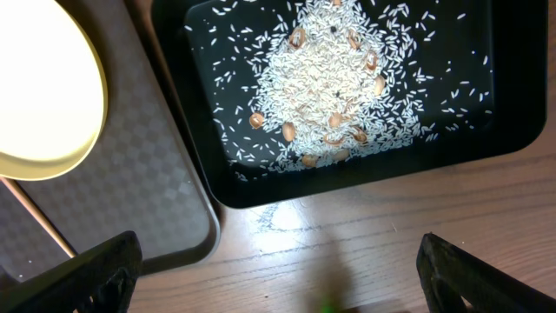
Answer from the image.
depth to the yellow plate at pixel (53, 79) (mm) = 265
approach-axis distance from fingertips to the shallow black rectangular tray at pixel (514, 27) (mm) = 164
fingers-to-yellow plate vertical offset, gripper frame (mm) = 26 up
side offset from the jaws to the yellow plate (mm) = 212 left
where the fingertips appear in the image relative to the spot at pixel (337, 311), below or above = above
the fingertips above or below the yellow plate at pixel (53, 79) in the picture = below
